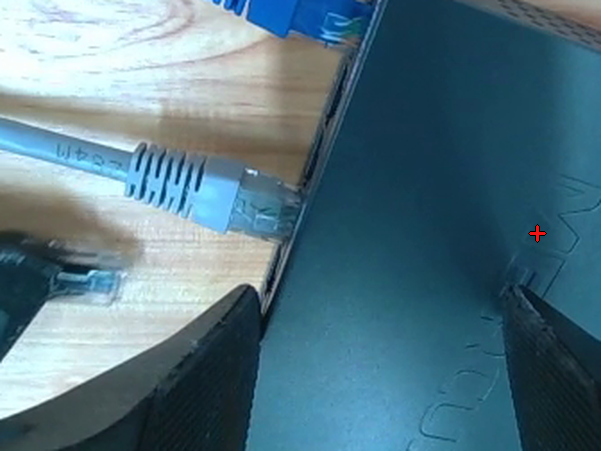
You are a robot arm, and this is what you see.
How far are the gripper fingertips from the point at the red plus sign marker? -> 0.036m
